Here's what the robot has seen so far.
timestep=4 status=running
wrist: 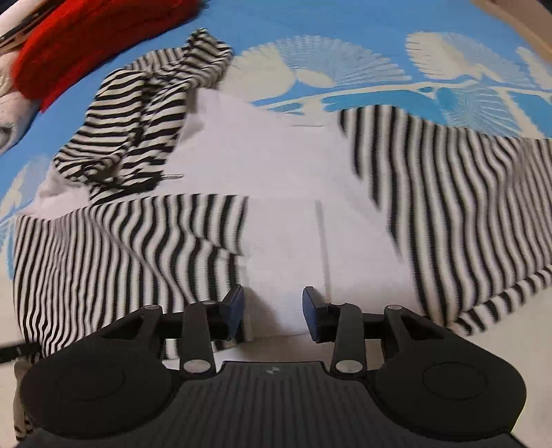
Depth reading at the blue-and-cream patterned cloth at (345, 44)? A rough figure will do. 298 mm.
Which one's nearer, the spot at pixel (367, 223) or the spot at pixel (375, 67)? The spot at pixel (367, 223).
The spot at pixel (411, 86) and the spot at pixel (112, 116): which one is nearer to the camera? The spot at pixel (411, 86).
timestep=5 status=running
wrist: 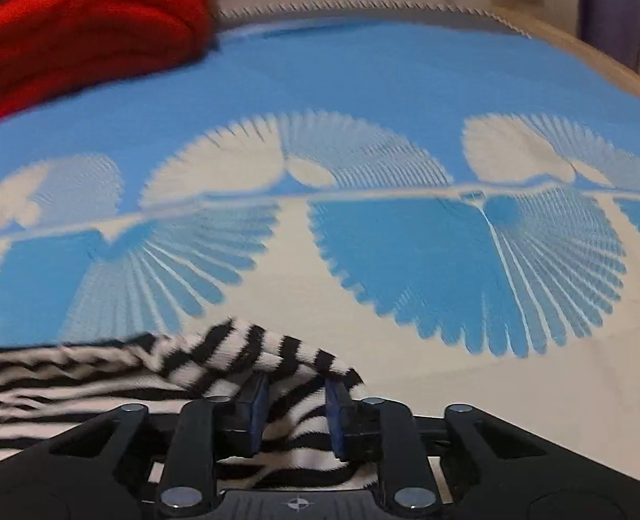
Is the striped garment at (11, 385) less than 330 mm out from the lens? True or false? True.
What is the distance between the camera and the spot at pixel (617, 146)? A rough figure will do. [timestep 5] 386 mm.
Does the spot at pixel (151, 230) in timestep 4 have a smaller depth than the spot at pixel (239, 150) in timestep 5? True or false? True.
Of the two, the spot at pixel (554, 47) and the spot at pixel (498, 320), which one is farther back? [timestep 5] The spot at pixel (554, 47).
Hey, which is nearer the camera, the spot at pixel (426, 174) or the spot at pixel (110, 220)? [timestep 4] The spot at pixel (426, 174).
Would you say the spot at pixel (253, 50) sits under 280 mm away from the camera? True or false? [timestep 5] False.
